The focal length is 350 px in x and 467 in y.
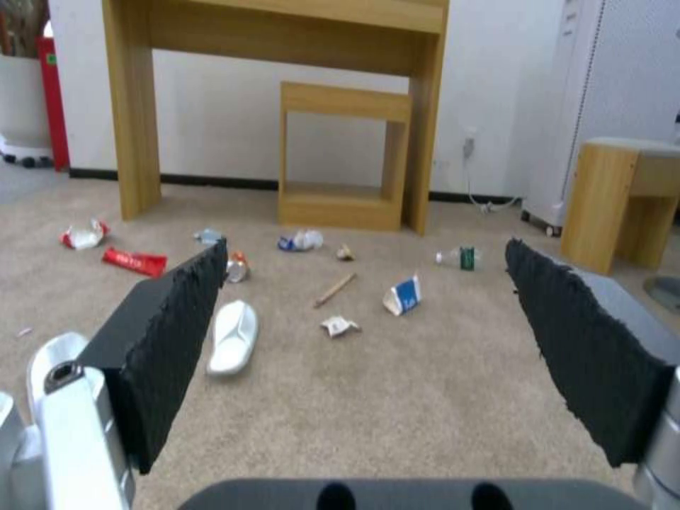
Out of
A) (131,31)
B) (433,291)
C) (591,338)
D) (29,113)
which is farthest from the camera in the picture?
(29,113)

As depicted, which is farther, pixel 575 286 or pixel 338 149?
pixel 338 149

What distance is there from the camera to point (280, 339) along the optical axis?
0.855 m

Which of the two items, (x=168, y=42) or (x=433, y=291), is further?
(x=168, y=42)

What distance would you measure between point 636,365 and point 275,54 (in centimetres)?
183.6

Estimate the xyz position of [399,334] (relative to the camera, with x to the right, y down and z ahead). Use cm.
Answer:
(15.8, 16.2, 92.0)

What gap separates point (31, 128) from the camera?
2.042m

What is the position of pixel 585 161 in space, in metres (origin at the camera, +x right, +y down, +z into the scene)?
(1.064, -0.305, 1.478)

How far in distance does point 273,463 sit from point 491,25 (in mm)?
2245

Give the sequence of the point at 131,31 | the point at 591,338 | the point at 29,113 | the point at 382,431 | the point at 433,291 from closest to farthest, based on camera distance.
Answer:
1. the point at 591,338
2. the point at 382,431
3. the point at 433,291
4. the point at 131,31
5. the point at 29,113

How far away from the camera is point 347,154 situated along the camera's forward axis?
212.4 cm

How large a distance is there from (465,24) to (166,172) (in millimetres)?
1913

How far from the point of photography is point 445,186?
2264mm

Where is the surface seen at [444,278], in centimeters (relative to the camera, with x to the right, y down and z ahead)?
(37.8, 6.6, 125.0)

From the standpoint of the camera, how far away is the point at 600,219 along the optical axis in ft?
4.692

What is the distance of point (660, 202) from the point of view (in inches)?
57.77

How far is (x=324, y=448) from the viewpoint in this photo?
1.986 feet

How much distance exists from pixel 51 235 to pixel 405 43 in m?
1.661

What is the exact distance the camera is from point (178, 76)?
1928mm

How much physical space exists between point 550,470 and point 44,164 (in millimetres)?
2773

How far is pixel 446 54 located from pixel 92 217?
1990 millimetres

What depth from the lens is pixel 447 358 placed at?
2.810ft

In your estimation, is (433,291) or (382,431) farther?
(433,291)
